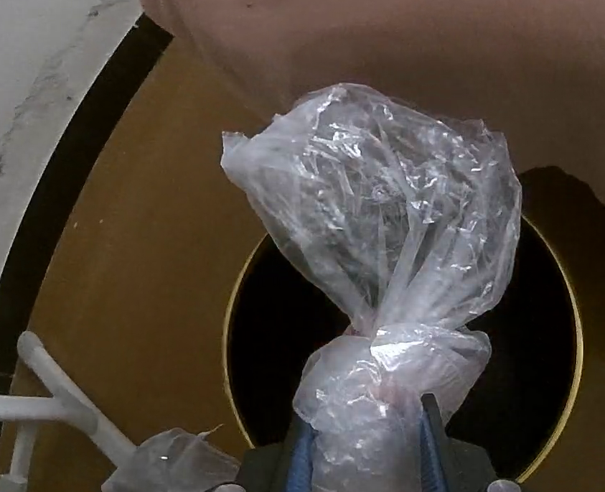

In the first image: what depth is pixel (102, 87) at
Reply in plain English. Along the camera's viewing axis, pixel (102, 87) is 0.805 metres out.
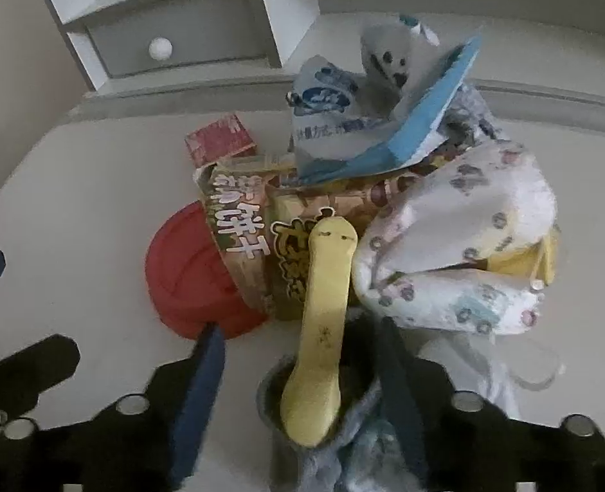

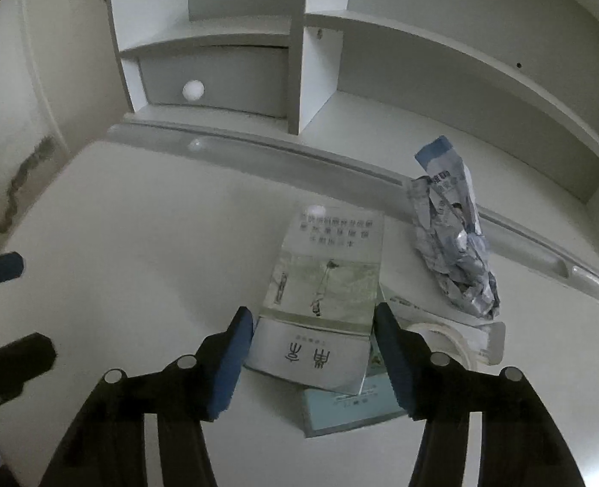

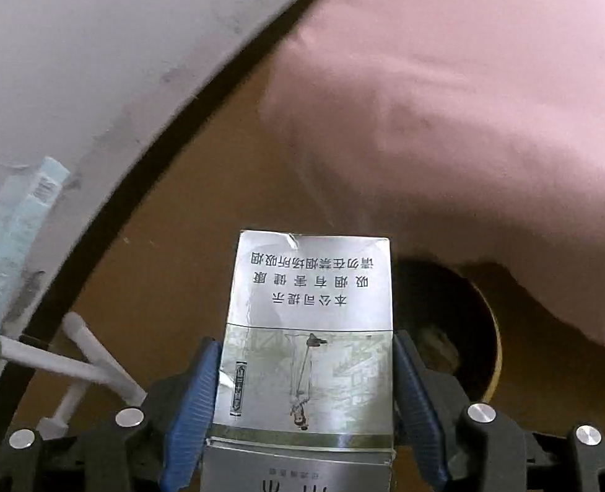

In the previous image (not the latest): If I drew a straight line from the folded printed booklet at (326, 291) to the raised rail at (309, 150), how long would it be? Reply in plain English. The distance of the folded printed booklet at (326, 291) from the raised rail at (309, 150) is about 0.153 metres.
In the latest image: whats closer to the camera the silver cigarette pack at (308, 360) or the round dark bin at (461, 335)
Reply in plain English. Looking at the silver cigarette pack at (308, 360) and the round dark bin at (461, 335), the camera sits closer to the silver cigarette pack.
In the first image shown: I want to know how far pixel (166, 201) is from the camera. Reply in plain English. From where the picture was taken, pixel (166, 201) is about 0.715 metres away.
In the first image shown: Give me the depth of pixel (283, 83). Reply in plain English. The distance between the lens and pixel (283, 83) is 0.233 metres.
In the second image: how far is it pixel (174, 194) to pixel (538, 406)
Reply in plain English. Pixel (538, 406) lies at a distance from pixel (174, 194) of about 0.249 metres.
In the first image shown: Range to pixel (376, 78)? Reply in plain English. In camera coordinates, pixel (376, 78) has a depth of 0.196 metres.
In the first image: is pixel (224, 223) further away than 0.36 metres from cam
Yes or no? yes
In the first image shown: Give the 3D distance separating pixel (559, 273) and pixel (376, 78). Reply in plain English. The vector from pixel (559, 273) to pixel (376, 78) has a length of 0.162 metres.
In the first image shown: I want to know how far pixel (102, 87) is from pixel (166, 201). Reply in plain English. The straight-line distance between pixel (102, 87) and pixel (166, 201) is 0.328 metres.
